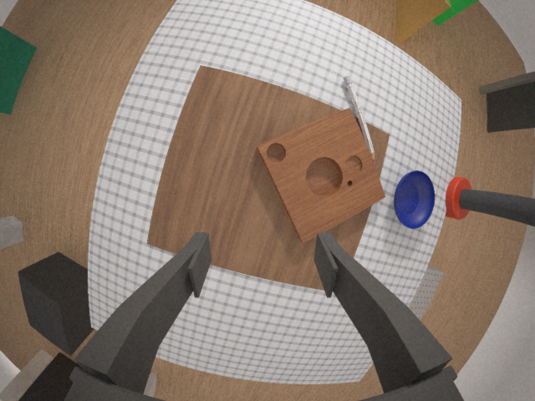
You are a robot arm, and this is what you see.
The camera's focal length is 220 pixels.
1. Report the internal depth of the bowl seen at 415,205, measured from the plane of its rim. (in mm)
24
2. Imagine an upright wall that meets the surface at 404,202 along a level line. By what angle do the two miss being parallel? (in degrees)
90
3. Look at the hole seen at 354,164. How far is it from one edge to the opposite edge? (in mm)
28
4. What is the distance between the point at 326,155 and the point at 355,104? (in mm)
102
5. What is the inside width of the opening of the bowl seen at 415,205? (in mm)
95
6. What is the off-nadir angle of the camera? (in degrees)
9
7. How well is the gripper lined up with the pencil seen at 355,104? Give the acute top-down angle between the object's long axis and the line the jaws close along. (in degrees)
72
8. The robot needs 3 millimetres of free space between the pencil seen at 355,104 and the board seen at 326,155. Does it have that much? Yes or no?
yes
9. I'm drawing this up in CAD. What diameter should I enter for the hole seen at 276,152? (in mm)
25
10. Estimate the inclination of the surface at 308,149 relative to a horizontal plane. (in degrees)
0
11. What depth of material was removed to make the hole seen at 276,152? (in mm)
10
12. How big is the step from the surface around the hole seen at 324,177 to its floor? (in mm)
14
